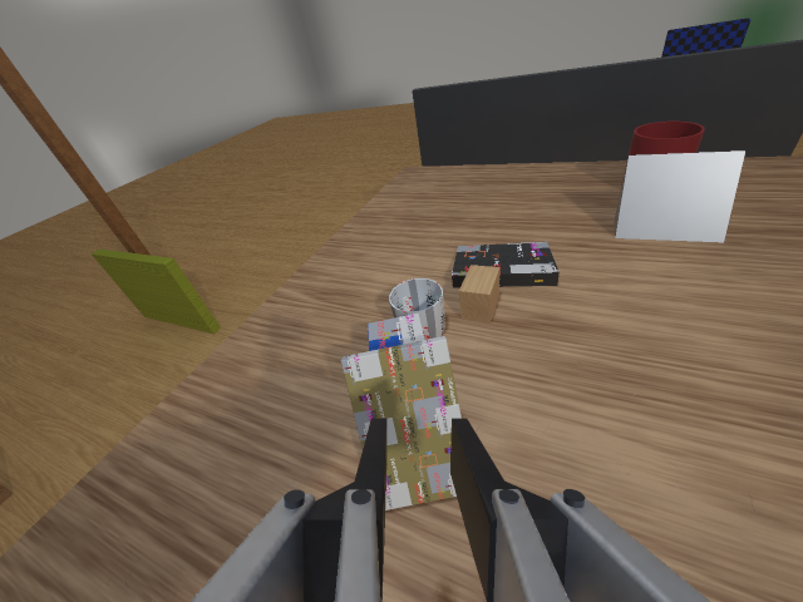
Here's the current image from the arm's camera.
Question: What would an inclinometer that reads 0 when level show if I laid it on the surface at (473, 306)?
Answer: About 90 deg

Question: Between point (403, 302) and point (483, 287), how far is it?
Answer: About 0.094 m

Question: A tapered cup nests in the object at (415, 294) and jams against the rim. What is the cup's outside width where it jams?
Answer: About 0.056 m

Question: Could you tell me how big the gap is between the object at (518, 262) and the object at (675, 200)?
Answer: About 0.087 m

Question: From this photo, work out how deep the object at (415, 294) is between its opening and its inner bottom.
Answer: About 0.049 m

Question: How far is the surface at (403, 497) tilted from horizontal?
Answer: About 60 deg

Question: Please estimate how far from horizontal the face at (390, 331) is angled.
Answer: About 0 deg

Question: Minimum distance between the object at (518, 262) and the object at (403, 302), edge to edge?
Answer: About 0.053 m

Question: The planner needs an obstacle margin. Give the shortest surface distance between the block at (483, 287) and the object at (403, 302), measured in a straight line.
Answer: About 0.018 m

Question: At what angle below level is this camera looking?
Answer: About 38 deg

